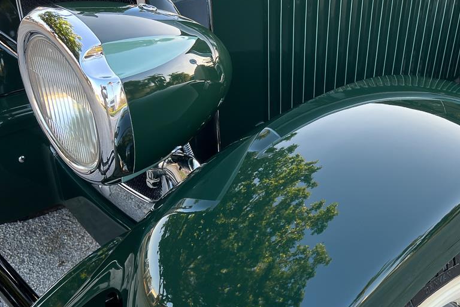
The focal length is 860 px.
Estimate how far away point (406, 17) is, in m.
1.81
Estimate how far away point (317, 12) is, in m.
1.66
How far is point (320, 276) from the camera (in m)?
1.22
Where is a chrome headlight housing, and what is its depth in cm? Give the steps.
Location: (118, 83)
Endpoints: (22, 75), (224, 93)
Apparent span = √((224 - 22)² + (93 - 75)²) = 203 px
Real span ≈ 31.0 cm
Distance from the camera = focal length × real span / apparent span = 860 × 31.0 / 203 = 131.3 cm
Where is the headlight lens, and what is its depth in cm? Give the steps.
Location: (61, 102)
Endpoints: (34, 35), (90, 169)
Apparent span = √((90 - 34)² + (169 - 35)²) = 145 px
Real span ≈ 22.5 cm
Distance from the camera = focal length × real span / apparent span = 860 × 22.5 / 145 = 133.4 cm
